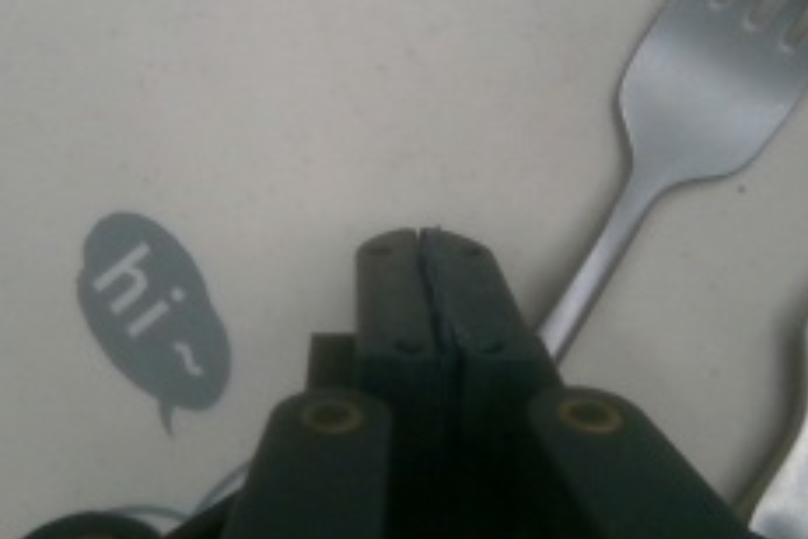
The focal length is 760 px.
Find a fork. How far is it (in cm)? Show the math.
Position in the image: (732, 54)
Edge pixels: (670, 1), (795, 96)
Size in the image = √((795 − 670)² + (96 − 1)²) = 157 px
Physical size ≈ 2.3 cm
Distance = focal length × physical size ÷ size in the image = 760 × 2.3 ÷ 157 = 11.1 cm
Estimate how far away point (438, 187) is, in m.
0.114
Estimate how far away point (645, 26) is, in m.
0.115
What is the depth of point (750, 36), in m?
0.113
